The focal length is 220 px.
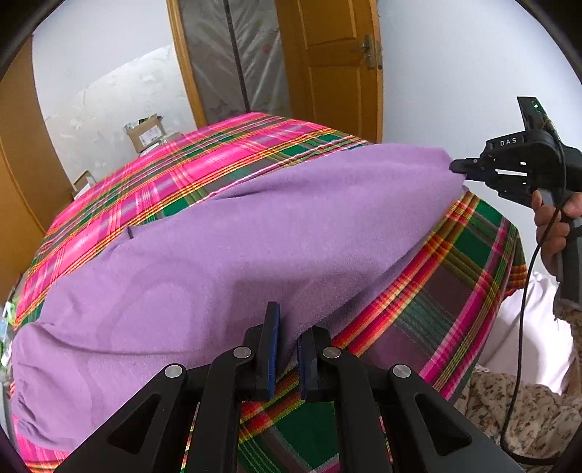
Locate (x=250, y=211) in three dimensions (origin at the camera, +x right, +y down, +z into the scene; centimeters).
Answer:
(-3.5, -3.4, 19.3)

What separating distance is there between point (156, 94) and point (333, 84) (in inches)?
41.95

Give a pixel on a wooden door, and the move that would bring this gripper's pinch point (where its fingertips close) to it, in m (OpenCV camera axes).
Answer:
[327,62], offset (0.224, -1.141, 0.834)

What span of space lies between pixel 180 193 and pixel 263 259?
21.3 centimetres

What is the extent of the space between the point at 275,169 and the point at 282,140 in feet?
0.407

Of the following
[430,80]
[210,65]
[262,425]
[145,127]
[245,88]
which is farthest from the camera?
[245,88]

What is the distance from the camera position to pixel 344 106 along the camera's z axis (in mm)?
1077

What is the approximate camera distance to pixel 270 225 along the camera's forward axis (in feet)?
0.588

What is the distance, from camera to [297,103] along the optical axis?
155.3 centimetres

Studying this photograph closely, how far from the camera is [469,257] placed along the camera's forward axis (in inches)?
5.97

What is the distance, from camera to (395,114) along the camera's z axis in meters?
1.004

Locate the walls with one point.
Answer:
(455, 73)

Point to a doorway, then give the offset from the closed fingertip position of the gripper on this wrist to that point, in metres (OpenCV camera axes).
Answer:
[233, 62], offset (-0.428, -1.448, 1.078)

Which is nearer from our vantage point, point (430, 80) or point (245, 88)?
point (430, 80)

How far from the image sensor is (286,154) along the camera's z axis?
0.327 m

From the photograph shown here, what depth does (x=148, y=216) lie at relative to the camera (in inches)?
10.49

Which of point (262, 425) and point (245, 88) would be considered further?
point (245, 88)

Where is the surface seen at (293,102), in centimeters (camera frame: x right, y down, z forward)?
(2.5, -125.1, 161.3)

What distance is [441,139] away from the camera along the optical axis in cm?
84.6

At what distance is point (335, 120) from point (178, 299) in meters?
1.434
